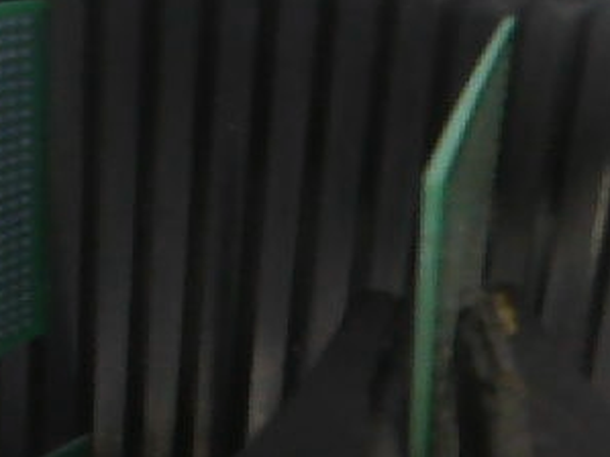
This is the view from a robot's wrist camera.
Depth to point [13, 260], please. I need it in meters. 0.174 m or so.
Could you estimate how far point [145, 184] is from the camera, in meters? 0.171 m from the camera.
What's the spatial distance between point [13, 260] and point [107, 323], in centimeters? Approximately 1.9 cm.
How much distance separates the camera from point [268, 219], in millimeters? It's 164 mm away.
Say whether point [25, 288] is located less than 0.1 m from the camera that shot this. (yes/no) no
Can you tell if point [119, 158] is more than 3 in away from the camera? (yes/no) yes
